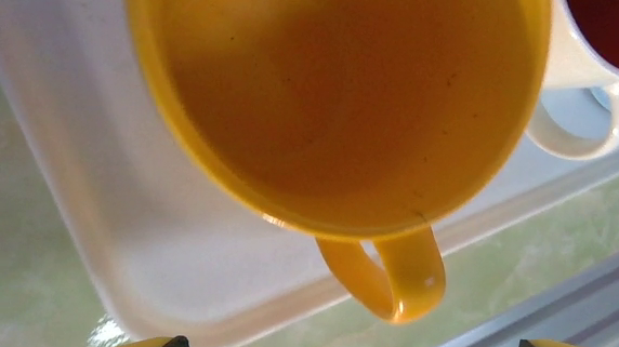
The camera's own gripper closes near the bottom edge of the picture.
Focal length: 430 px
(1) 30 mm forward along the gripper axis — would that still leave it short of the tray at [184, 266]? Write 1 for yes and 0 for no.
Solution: 1
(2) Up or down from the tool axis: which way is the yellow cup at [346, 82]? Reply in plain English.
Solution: It's up in the gripper's frame.
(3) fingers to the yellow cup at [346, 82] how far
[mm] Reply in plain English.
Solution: The gap is 100 mm.
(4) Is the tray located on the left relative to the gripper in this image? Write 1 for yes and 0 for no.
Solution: 1
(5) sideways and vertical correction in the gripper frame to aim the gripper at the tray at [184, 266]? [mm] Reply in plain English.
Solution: Move the gripper 63 mm left and 27 mm down.
